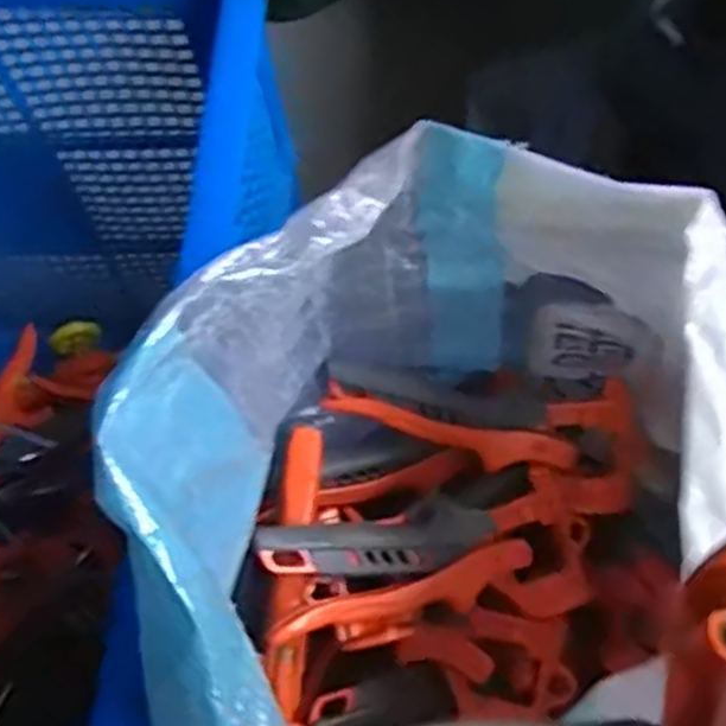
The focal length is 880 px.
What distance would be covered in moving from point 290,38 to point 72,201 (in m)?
0.665

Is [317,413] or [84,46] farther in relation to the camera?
[84,46]

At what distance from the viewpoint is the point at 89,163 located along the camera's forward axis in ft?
2.665

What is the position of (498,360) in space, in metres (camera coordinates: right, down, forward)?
(0.083, -0.002, 0.530)

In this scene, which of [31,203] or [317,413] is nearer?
[317,413]

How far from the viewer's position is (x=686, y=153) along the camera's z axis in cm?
80.3

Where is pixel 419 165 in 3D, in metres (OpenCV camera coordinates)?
(0.026, -0.089, 0.397)

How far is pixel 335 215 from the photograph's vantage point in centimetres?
37.3

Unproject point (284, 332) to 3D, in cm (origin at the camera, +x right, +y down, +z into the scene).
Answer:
(-4.2, -1.6, 47.6)

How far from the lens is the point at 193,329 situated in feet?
1.145

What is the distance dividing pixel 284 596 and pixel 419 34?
3.161 feet

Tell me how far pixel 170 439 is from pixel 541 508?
9.93 inches

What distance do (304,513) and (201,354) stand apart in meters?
0.167

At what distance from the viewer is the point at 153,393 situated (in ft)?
1.161

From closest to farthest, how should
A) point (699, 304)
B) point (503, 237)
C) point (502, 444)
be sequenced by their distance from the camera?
point (699, 304), point (503, 237), point (502, 444)

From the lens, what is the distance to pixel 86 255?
0.928 m

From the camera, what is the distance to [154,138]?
78.9 centimetres

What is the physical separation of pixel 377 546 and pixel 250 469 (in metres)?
0.099

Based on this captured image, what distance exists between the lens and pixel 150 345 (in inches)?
12.88

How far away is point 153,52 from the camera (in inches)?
27.74

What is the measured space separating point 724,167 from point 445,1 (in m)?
0.558

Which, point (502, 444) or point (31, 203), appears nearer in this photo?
point (502, 444)

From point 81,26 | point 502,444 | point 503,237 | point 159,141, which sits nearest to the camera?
point 503,237
